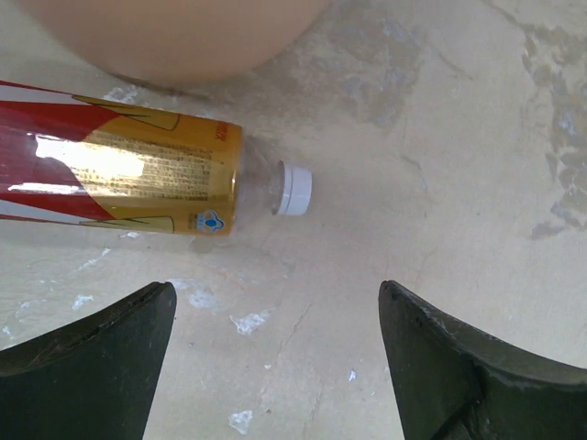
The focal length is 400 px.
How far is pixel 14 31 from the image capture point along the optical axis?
23.1 cm

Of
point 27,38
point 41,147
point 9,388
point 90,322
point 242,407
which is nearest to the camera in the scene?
point 9,388

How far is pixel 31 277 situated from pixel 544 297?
37.7cm

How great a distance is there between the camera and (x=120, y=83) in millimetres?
245

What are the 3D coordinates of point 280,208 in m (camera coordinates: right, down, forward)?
(-0.009, -0.007, 0.254)

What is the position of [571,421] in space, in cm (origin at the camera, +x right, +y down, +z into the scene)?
(3.5, 2.6, 4.9)

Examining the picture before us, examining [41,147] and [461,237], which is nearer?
[41,147]

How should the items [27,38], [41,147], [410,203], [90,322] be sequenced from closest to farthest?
[90,322] < [41,147] < [27,38] < [410,203]

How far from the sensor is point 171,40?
173 mm

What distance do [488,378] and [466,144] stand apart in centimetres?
26.6

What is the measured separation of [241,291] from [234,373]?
2.26 inches

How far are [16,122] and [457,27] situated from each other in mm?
290

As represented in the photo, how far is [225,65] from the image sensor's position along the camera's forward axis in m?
0.215

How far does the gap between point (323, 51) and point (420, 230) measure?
14.6 cm

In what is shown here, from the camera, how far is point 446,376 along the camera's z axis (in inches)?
3.36

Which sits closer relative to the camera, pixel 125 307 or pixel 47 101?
pixel 125 307

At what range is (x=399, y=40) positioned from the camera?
0.284m

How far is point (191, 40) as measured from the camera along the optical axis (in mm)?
173

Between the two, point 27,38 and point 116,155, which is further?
point 27,38

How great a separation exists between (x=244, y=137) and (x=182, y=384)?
0.170m

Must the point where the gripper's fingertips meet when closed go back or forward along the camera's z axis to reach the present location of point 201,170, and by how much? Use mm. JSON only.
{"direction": "forward", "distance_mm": 35}

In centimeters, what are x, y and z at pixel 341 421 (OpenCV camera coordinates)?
(3.5, 14.8, 28.8)

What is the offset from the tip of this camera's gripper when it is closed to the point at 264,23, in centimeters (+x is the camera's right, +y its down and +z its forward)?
(-0.6, -11.0, 2.1)

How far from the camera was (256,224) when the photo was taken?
0.877 ft

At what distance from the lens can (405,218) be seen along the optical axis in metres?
0.291

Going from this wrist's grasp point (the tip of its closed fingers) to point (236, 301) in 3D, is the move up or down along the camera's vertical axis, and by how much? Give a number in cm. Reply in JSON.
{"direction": "down", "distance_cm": 2.9}

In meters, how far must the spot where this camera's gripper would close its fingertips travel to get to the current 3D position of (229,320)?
0.131
